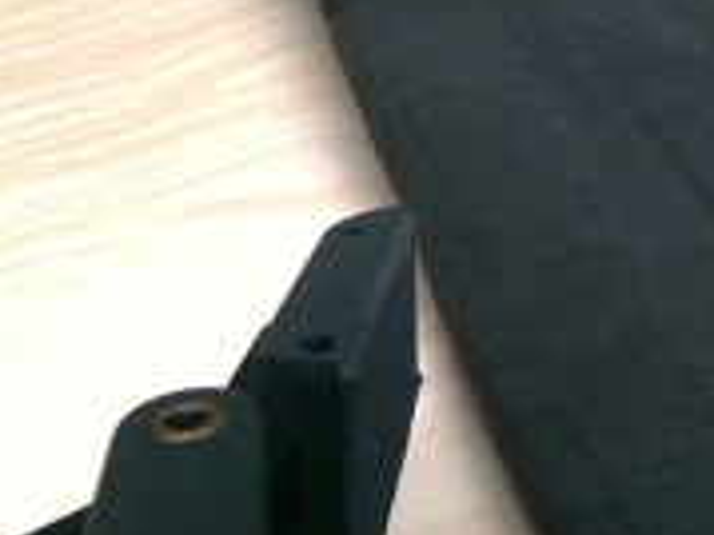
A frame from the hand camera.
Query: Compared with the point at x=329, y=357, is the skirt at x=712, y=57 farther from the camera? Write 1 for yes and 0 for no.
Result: 1
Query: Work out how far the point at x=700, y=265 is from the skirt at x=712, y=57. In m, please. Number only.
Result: 0.086
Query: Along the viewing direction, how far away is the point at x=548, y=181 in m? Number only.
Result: 0.210
